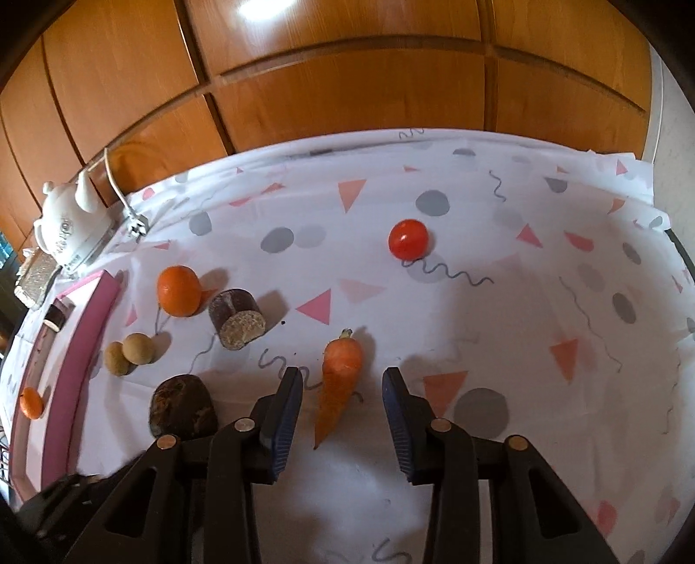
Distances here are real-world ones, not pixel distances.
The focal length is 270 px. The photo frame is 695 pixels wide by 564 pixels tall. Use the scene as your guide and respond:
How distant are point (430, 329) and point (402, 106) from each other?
1.003ft

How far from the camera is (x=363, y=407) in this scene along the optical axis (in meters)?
0.132

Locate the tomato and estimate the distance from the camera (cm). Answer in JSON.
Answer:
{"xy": [408, 239], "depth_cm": 17.6}

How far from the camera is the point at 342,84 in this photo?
0.860ft

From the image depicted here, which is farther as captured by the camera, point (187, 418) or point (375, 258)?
point (375, 258)

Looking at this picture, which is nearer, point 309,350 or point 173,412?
point 173,412

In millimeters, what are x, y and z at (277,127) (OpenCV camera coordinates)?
(-93, -253, 316)

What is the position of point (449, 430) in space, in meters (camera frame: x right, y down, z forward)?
(0.036, 0.042, 0.076)

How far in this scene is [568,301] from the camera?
0.143 meters

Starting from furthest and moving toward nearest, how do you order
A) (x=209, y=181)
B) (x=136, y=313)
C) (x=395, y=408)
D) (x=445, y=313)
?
1. (x=209, y=181)
2. (x=136, y=313)
3. (x=445, y=313)
4. (x=395, y=408)

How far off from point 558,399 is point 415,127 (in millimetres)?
355

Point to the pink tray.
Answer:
(87,347)

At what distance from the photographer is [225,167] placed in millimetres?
338

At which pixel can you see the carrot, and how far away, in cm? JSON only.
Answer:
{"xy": [339, 382], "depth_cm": 13.0}

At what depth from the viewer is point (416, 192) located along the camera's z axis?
0.215 m

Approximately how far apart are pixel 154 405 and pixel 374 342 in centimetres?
13.7

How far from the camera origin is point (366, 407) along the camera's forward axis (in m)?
0.131

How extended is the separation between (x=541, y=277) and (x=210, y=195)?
38.8 centimetres

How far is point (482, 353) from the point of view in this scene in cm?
13.7

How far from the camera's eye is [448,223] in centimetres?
20.4

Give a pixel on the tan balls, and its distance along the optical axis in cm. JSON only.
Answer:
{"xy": [130, 354], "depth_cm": 15.4}
